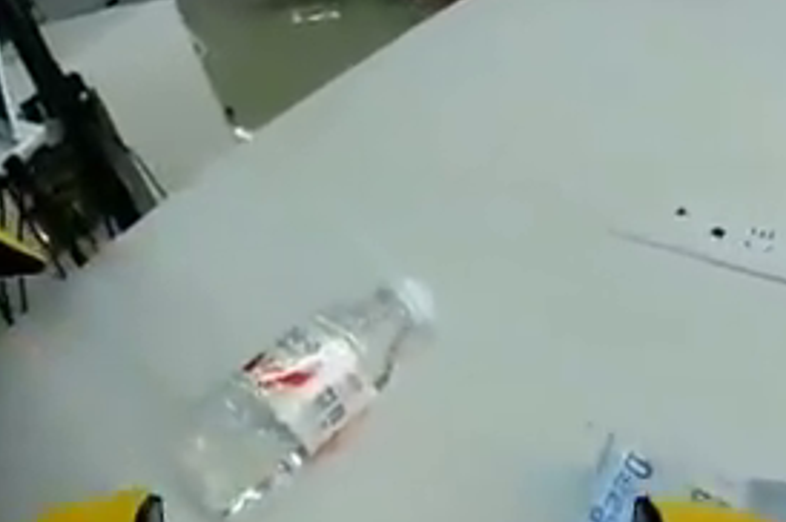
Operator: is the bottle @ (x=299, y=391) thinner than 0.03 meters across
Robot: No.
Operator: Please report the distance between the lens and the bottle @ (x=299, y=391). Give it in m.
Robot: 0.297 meters.
